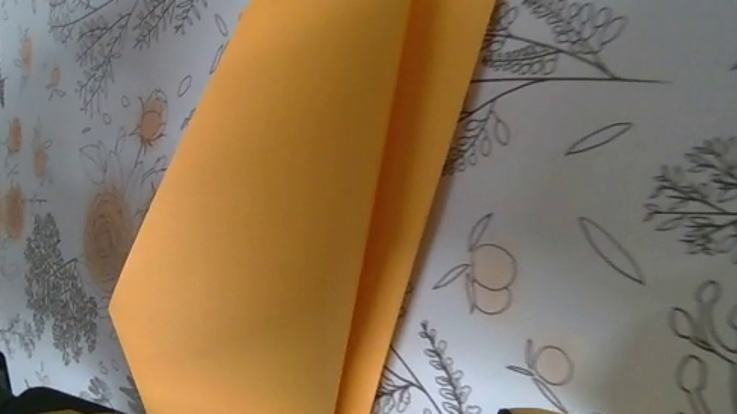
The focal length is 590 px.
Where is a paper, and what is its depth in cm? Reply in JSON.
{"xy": [282, 281], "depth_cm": 11.7}
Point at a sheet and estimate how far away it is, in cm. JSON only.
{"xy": [602, 255], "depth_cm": 9.9}
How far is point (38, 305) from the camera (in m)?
0.28
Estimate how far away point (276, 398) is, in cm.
12.3
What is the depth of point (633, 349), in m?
0.10
